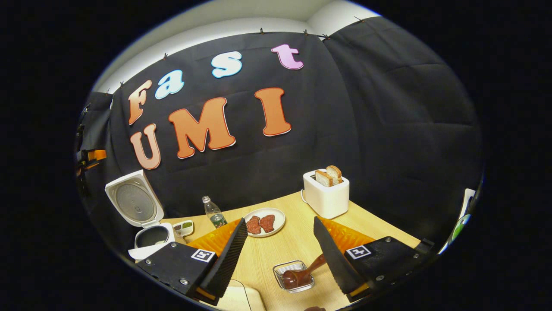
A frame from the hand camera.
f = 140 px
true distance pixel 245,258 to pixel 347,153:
891 mm.
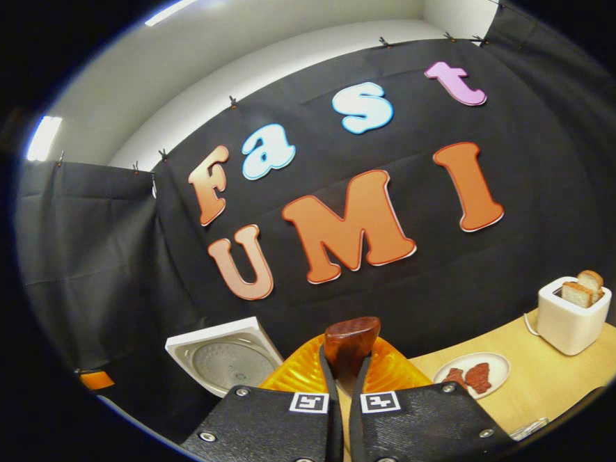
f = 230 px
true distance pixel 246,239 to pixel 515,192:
956 mm.
